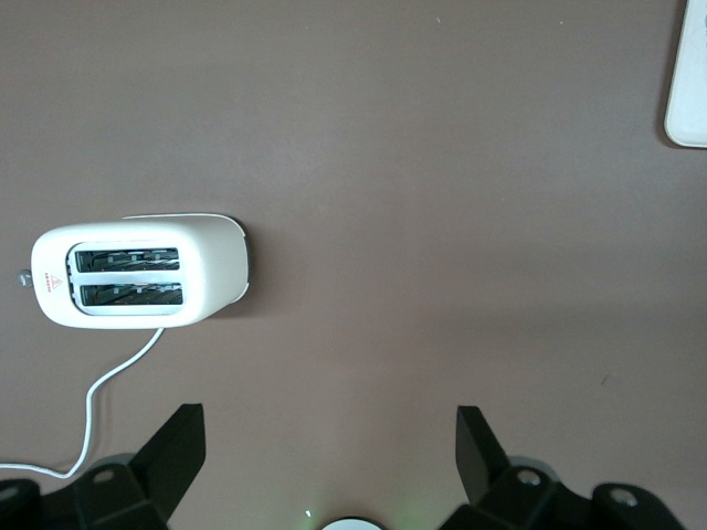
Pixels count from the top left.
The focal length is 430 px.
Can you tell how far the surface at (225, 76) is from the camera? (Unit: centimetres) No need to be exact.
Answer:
Roughly 61 cm.
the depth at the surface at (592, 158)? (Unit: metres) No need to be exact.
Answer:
0.59 m or so.
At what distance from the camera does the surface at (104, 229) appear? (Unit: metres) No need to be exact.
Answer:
0.50 m.
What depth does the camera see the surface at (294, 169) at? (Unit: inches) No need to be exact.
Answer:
24 in.
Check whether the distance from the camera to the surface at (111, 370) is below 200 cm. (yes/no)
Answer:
yes
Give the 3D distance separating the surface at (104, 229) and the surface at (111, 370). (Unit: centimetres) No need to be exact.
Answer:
It comes to 30 cm.
